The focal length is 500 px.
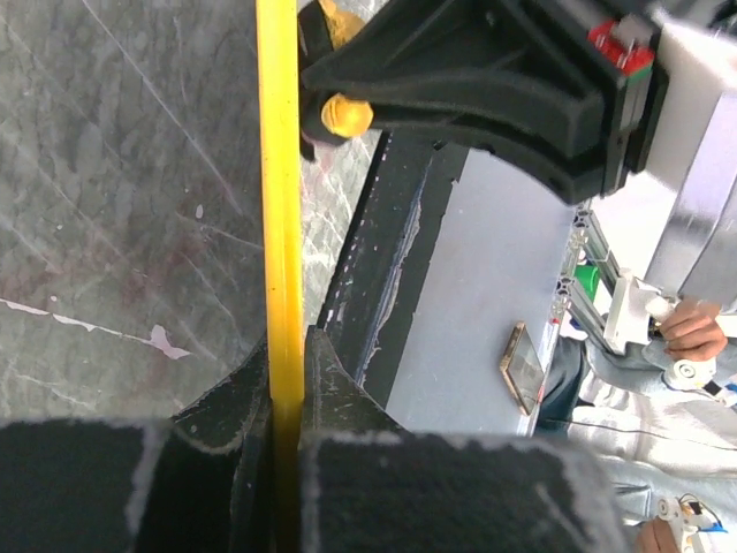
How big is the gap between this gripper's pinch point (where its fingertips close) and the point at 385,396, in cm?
34.5

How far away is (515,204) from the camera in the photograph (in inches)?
25.99

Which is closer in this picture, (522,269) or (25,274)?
(25,274)

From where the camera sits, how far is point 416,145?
466 mm

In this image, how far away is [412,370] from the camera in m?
0.51

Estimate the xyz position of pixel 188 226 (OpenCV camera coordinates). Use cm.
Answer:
(-11.0, -3.1, 29.4)

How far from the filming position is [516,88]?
164 mm

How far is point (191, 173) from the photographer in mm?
292

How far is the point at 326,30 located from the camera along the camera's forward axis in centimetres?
22.0

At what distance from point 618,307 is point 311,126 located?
1.00 metres

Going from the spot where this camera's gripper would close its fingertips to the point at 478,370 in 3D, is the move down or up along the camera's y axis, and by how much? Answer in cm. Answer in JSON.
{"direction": "down", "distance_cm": 9.9}

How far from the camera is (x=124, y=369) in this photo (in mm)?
273

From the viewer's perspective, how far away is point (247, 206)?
32.7cm

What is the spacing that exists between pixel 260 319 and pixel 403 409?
0.727 ft

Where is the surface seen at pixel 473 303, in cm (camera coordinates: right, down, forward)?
(12.3, 3.2, 60.3)

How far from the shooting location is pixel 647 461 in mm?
1125

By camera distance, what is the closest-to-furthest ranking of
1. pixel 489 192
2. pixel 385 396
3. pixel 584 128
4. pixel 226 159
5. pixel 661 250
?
pixel 661 250, pixel 584 128, pixel 226 159, pixel 385 396, pixel 489 192

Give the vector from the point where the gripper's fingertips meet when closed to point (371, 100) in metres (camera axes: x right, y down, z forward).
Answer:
(0.021, -0.090, 0.057)

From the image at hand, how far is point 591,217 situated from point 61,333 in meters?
0.83

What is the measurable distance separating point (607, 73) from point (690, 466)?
1230 millimetres

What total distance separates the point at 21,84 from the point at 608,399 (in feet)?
4.19

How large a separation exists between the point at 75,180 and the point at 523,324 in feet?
2.04

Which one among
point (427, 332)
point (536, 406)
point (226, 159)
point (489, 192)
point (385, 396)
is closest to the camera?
point (226, 159)

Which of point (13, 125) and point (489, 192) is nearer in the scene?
point (13, 125)

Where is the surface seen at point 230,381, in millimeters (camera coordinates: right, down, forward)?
(-27, 21, 96)

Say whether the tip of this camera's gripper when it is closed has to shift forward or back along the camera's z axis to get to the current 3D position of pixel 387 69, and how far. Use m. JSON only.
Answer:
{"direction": "forward", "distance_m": 0.051}
